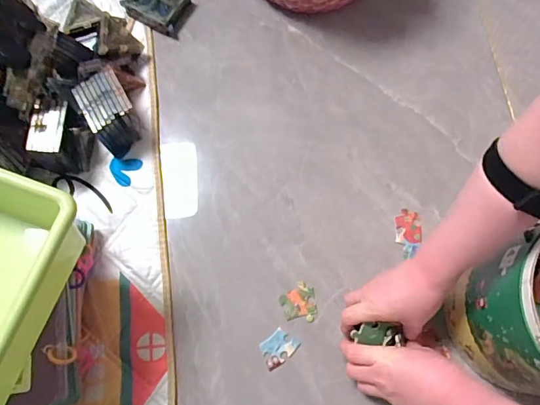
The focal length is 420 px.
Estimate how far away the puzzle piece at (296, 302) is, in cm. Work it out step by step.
Opposite edges: (299, 282), (299, 317)
Actual size ≈ 4.5 cm
Apparent size = 317 - 282 = 35 px
Distance from the camera = focal length × actual size / apparent size = 420 × 4.5 / 35 = 54.0 cm
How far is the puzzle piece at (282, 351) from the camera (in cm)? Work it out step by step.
Opposite edges: (267, 369), (298, 341)
Actual size ≈ 5.2 cm
Apparent size = √((298 - 267)² + (369 - 341)²) = 42 px
Distance from the camera = focal length × actual size / apparent size = 420 × 5.2 / 42 = 52.0 cm
